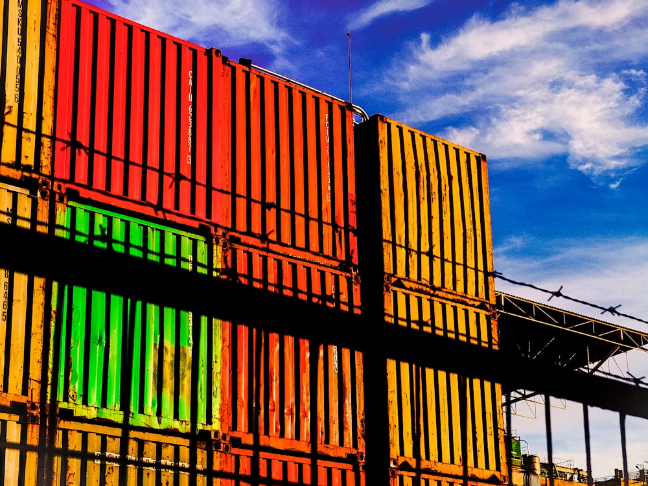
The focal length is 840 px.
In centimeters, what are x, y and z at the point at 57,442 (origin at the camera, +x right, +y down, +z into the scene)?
(-423, 317, 1324)

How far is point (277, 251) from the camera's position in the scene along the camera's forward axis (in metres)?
17.2

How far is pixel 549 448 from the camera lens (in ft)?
69.2

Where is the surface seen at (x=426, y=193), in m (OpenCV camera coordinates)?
(2.49, -1.21, 20.38)

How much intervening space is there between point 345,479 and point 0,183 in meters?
8.60

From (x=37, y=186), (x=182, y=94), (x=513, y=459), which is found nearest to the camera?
(x=37, y=186)

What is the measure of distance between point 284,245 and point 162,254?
289 cm

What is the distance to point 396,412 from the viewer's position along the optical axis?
17.6m

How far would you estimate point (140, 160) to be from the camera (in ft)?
51.9

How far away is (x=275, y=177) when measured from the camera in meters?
17.8

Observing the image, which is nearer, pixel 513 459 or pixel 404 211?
pixel 404 211

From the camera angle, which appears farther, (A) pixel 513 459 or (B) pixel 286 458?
(A) pixel 513 459

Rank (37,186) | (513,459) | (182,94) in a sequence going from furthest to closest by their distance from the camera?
(513,459) > (182,94) > (37,186)

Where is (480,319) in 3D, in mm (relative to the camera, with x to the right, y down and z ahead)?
(3801, 1865, 20297)

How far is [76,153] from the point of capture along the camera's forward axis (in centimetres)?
1500

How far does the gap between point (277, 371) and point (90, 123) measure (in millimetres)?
5927

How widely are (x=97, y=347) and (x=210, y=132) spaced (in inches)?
203

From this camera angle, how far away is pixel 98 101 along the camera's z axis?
15539mm

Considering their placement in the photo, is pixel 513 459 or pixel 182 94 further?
pixel 513 459

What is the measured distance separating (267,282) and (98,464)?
16.4ft

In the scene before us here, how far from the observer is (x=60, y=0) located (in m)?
15.6

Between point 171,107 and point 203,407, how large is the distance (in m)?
5.91

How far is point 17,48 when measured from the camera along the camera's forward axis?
48.6 feet
